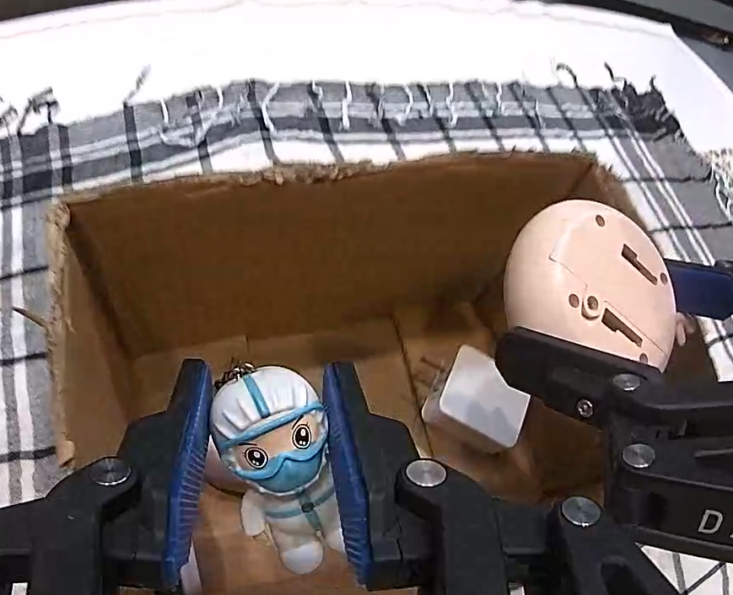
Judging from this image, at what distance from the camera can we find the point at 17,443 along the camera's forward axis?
23.1 cm

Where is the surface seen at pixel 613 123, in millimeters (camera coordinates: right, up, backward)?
(289, 185, -519)

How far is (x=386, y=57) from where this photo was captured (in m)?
0.468

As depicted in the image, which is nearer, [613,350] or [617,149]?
[613,350]

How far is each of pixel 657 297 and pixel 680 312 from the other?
32 mm

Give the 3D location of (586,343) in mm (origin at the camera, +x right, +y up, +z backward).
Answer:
(65, -14, -142)

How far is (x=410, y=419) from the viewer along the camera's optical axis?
29.6cm

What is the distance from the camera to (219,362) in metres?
0.273

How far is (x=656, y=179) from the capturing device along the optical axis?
0.490 meters

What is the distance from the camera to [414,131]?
1.385 ft

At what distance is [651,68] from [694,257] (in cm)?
36.0

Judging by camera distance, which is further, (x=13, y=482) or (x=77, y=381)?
(x=13, y=482)

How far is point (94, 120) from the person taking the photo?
348 mm

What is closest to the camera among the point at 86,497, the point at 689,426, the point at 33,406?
the point at 86,497

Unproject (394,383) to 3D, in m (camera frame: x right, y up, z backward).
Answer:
(0.017, -0.050, -0.304)

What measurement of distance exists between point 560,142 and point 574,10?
36.4cm

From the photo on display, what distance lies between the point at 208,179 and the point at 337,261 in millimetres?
86

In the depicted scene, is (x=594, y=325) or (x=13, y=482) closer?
(x=594, y=325)

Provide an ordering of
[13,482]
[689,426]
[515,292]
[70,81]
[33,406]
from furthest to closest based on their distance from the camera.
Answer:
[70,81]
[33,406]
[13,482]
[515,292]
[689,426]

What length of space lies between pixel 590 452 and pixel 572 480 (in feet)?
0.080

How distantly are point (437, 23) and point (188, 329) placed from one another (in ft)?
1.508

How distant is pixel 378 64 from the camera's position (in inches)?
18.04

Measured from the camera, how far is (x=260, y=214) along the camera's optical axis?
18.4 centimetres
